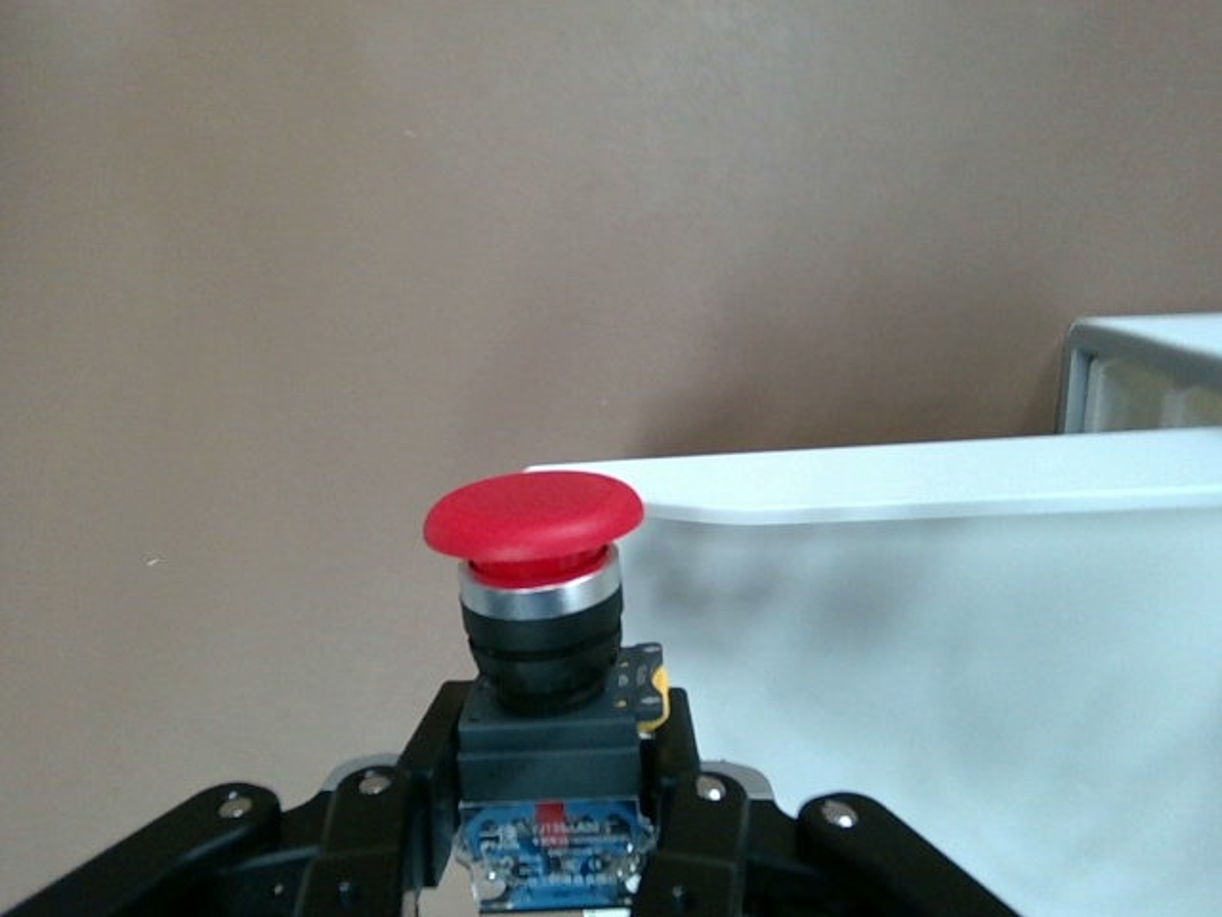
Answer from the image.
Q1. Measured side to side, is the red button at (527,530) larger than 1.9 cm?
A1. Yes.

Q2. How far away from the viewer does the red button at (527,530) sit in cm? No need to be exact.
A2. Looks like 12 cm.

